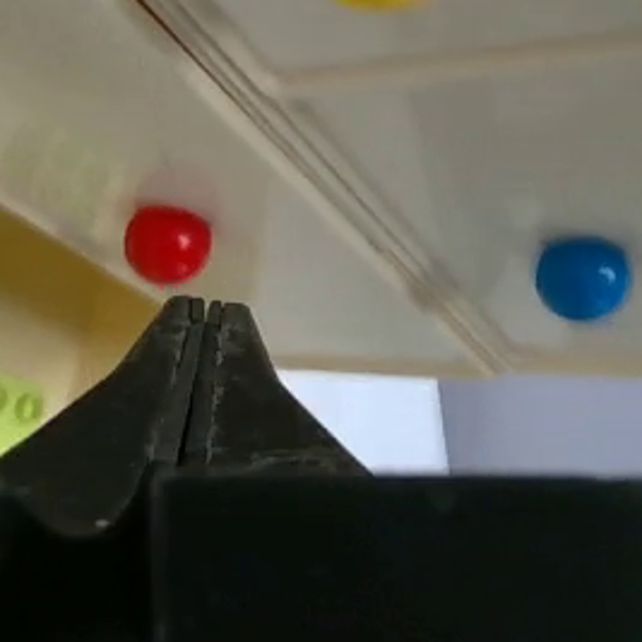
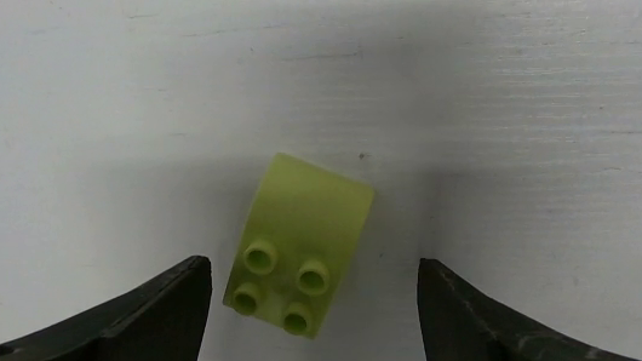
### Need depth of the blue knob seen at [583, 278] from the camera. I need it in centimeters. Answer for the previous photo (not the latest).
18.9

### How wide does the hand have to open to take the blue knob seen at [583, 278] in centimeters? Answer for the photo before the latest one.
1.9

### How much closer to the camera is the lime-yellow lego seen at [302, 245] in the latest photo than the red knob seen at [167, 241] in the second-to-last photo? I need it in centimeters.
7.0

